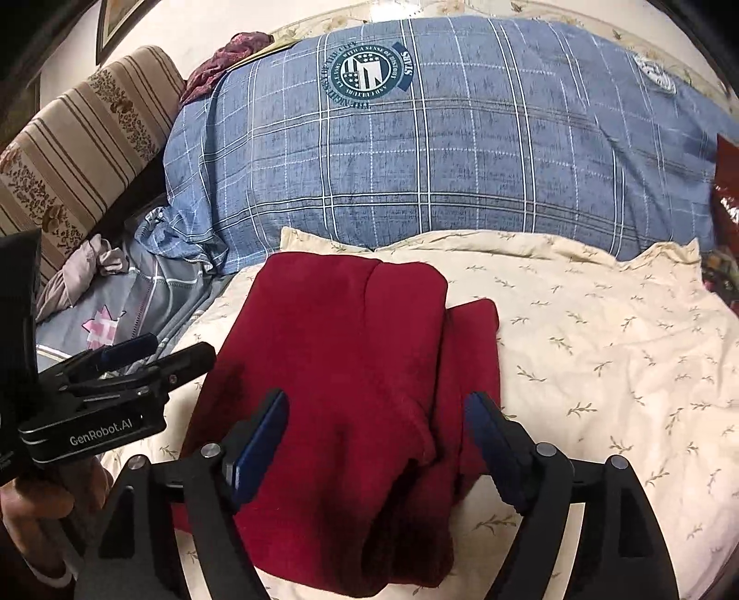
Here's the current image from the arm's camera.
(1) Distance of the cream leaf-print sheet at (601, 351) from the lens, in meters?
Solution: 0.196 meters from the camera.
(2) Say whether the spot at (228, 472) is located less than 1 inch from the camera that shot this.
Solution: Nope.
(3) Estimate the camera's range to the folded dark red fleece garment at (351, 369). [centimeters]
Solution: Maybe 16.9 centimeters.
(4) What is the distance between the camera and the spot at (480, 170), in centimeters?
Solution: That's 34.1 centimeters.
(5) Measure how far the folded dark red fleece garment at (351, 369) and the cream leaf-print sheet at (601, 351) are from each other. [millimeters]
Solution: Close to 220 millimeters.
